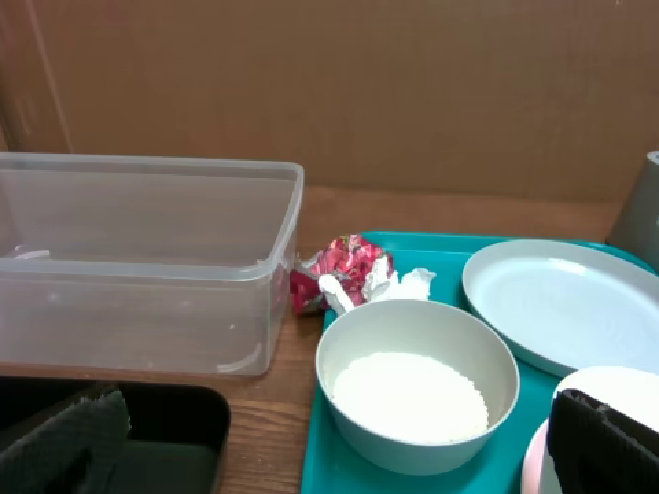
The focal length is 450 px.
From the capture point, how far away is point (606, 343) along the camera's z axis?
0.341 m

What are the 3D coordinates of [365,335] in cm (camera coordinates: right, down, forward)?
(2.6, 6.2, 31.2)

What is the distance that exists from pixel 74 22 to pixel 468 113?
1.689 feet

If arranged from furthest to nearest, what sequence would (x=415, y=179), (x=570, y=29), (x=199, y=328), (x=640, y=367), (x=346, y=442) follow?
(x=415, y=179)
(x=570, y=29)
(x=640, y=367)
(x=199, y=328)
(x=346, y=442)

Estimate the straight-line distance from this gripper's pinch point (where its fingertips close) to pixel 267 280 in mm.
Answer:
174

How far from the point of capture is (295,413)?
29.3 centimetres

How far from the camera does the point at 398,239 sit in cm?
45.9

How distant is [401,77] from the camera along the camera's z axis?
54.6cm

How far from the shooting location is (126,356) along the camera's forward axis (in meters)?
0.309

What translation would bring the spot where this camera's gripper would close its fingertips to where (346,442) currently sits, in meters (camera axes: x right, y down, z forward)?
(0.009, 0.081, 0.167)

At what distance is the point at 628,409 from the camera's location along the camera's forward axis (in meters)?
0.265

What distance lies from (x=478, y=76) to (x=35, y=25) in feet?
1.877

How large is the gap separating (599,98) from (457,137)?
0.171 metres

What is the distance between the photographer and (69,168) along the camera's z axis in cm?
42.1

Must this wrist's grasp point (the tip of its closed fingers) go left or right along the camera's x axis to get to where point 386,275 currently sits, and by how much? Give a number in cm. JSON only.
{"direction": "right", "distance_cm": 4.4}

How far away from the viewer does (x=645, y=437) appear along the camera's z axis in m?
0.069

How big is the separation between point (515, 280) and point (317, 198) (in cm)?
27.5

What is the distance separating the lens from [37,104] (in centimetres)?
63.9

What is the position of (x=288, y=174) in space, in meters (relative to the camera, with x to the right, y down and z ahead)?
(-0.036, -0.065, 0.404)

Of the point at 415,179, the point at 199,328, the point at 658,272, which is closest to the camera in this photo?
the point at 199,328

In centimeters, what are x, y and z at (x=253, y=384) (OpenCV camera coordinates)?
(-5.3, 9.7, 31.5)

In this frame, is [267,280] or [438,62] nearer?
[267,280]

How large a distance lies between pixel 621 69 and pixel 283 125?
414mm

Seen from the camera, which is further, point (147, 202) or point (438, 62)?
point (438, 62)

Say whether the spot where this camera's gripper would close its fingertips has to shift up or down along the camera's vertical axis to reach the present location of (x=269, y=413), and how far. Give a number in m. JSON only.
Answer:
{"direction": "down", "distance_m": 0.075}

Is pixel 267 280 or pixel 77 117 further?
pixel 77 117

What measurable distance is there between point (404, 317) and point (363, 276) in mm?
64
